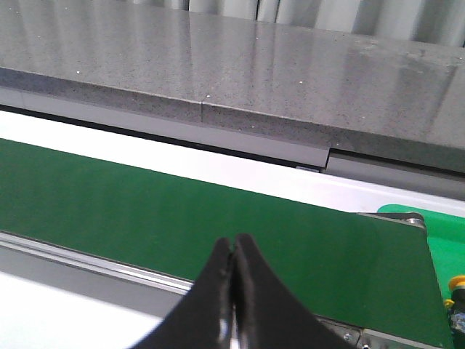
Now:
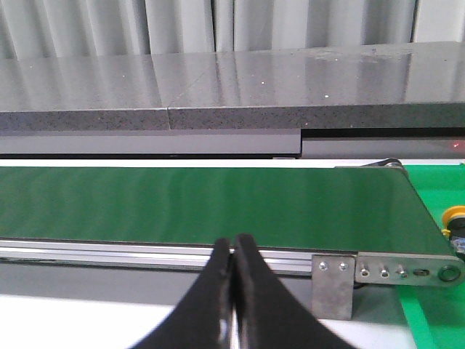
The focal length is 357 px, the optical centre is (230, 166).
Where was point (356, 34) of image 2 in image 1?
[408, 27]
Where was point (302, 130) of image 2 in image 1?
[331, 148]
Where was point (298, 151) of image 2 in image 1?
[323, 165]
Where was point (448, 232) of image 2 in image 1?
[452, 302]
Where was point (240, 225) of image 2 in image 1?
hidden
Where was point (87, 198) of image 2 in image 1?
[117, 206]
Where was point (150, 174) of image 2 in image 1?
[177, 184]
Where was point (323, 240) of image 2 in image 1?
[334, 306]
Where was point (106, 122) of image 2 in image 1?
[139, 104]
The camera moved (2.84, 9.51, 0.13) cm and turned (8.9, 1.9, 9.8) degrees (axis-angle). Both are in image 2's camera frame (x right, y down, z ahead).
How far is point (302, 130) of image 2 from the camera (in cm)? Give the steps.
Same point in image 1: (331, 148)
Lens distortion: small
Without the rotation = (331, 148) rotated by (-8.9, -1.9, -9.8) degrees = (319, 187)
Parallax in y = 187 - 130 = 57 px
Pixels from centre = 187 - 166 = 21 px
Depth = (focal length × move down - pixels from centre × move ahead) / parallax = (357 × 9.51 - 21 × 0.13) / 57 = (3395.07 - 2.73) / 57 = 3392.34 / 57 = 59.5 cm
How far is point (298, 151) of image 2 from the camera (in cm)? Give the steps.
Same point in image 1: (323, 165)
Lens distortion: small
Without the rotation = (323, 165) rotated by (-8.9, -1.9, -9.8) degrees = (314, 205)
Parallax in y = 205 - 151 = 54 px
Pixels from centre = 205 - 166 = 39 px
Depth = (focal length × move down - pixels from centre × move ahead) / parallax = (357 × 9.51 - 39 × 0.13) / 54 = (3395.07 - 5.07) / 54 = 3390 / 54 = 62.8 cm
